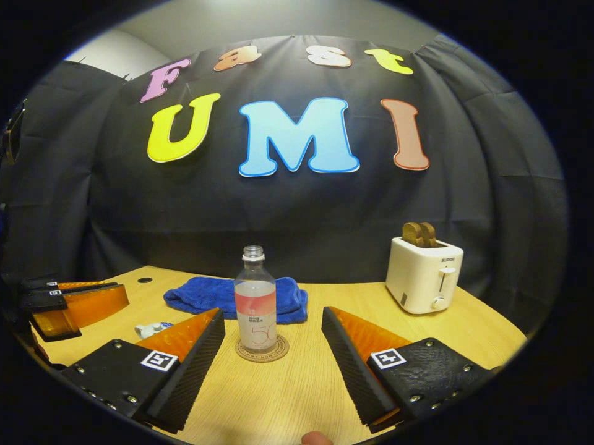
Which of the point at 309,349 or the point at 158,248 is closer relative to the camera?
the point at 309,349

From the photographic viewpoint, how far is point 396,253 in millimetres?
448

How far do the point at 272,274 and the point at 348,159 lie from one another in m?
0.459

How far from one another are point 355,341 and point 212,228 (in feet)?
1.968

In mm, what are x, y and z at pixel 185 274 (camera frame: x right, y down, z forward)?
(-403, 215, 617)

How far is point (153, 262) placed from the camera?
64.1 cm

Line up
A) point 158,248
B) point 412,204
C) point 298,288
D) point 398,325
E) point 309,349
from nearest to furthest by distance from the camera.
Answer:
point 309,349 < point 398,325 < point 298,288 < point 412,204 < point 158,248

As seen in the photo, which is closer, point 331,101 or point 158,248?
point 331,101

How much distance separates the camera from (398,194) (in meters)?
0.538

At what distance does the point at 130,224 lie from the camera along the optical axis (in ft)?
2.083

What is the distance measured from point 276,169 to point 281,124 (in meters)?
0.175

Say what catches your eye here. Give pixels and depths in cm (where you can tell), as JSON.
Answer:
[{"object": "round coaster", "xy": [280, 350], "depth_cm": 25.7}, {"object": "white toaster", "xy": [422, 275], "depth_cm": 30.8}, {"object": "wooden table", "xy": [295, 395]}, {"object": "small white teapot", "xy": [153, 327]}, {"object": "clear water bottle", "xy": [256, 309]}, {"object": "folded blue towel", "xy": [221, 296], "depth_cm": 40.3}]

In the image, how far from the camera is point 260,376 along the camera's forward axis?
0.630 ft

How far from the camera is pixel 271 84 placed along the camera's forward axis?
562 millimetres

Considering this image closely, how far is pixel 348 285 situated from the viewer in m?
0.556

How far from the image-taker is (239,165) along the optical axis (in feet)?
1.884

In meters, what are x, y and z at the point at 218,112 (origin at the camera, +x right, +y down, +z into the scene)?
(-0.268, -0.460, 0.577)

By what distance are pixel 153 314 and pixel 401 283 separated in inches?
22.76
